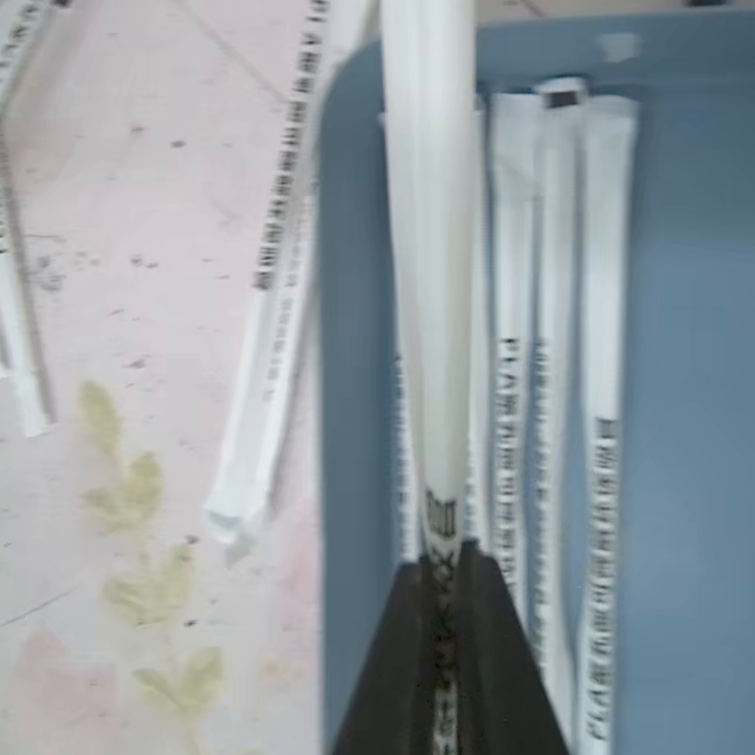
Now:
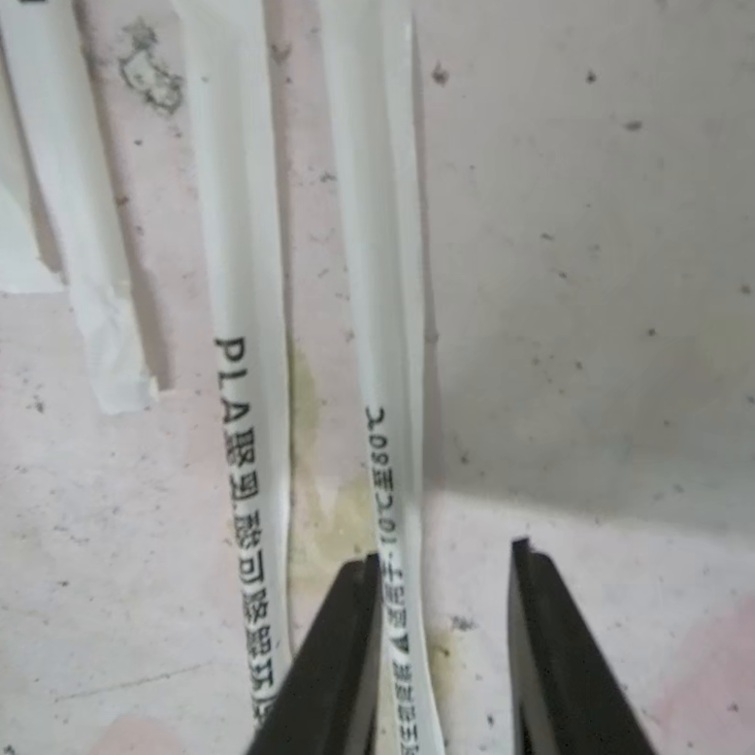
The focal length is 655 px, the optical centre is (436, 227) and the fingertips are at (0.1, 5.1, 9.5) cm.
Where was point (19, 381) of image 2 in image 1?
out of view
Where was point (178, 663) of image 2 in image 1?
[61, 589]
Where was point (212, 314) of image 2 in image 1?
[73, 381]
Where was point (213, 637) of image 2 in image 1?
[78, 569]
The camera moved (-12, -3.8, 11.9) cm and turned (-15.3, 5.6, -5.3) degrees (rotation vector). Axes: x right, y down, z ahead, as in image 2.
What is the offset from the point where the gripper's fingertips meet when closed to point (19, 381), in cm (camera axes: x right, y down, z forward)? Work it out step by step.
Match in image 1: out of view, so can't triangulate
Depth ≈ 12.0 cm
Right of the camera = (x - centre x) * depth / focal length = (19 - 436) * 12.0 / 655 = -7.6 cm
Down from the camera = (y - centre y) * depth / focal length = (381 - 227) * 12.0 / 655 = 2.8 cm
From the fingertips = (right, down, depth) - fingertips = (-7.6, 2.8, 12.0) - (0.1, 5.1, 9.5) = (-7.7, -2.3, 2.5) cm
If I closed now, would that point be between the fingertips? no
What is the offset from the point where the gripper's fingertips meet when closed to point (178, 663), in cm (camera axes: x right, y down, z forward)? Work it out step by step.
Match in image 1: (61, 589)
Lens distortion: small
With the camera's turn undone = (61, 589) rotated by (15.3, -5.6, 5.3) degrees = (-10, 364)
Disparity in y = 364 - 663 = -299 px
Pixels from centre = 364 - 227 = 137 px
Depth = (focal length * move down - pixels from centre * move ahead) / disparity = (655 * (-3.8) - 137 * 11.9) / (-299) = (-2489 - 1630.3) / (-299) = -4119.3 / (-299) = 13.8 cm
Right of the camera ≈ -5.5 cm
Down from the camera ≈ 8.6 cm
From the fingertips = (right, down, depth) - fingertips = (-5.5, 8.6, 13.8) - (0.1, 5.1, 9.5) = (-5.6, 3.5, 4.3) cm
If I closed now, would that point be between the fingertips? no
